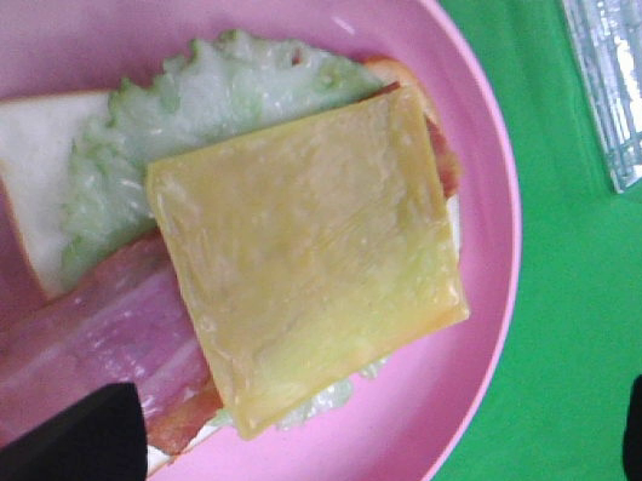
Operator: For the yellow cheese square at column 309, row 255, what's the left/right correction for the gripper? Answer in a sentence.
Robot: The side offset from the fingertips to the yellow cheese square at column 309, row 255 works out to 23 millimeters left.
Operator: How far left/right, up/down and in/out from the fingertips is the white bread slice at column 30, row 159? Answer in a sentence.
Robot: I can touch the white bread slice at column 30, row 159 with my fingertips by moving 97 millimeters left, 40 millimeters up and 66 millimeters forward.
Operator: How far does the hand need to go straight ahead to be even with the yellow cheese square at column 309, row 255? Answer in a sentence.
Robot: Measured along the approach axis, the fingertips are short of the yellow cheese square at column 309, row 255 by 80 millimeters.
Operator: In the approach direction, what's the distance between the fingertips and the bacon strip at column 110, row 333? Answer in a sentence.
Robot: The axial distance from the jaws to the bacon strip at column 110, row 333 is 55 millimeters.
Operator: Which side would I find the bacon strip at column 110, row 333 on relative to my fingers, left or right? Answer in a sentence.
Robot: With respect to the fingers, the bacon strip at column 110, row 333 is located on the left.
